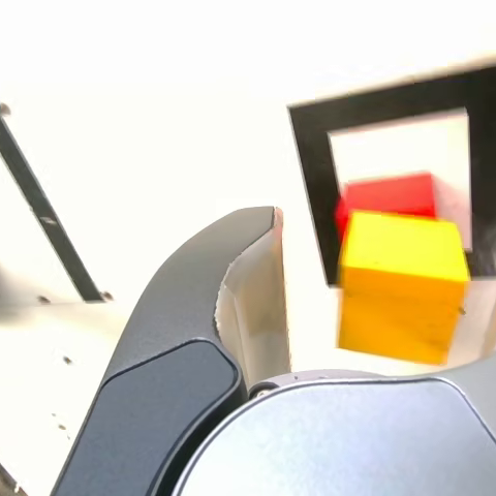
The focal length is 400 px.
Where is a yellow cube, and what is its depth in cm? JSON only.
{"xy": [404, 278], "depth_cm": 13.2}
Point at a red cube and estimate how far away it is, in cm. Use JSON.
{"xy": [407, 195], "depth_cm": 17.9}
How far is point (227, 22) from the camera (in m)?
0.181
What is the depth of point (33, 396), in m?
0.399
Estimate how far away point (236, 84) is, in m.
0.194
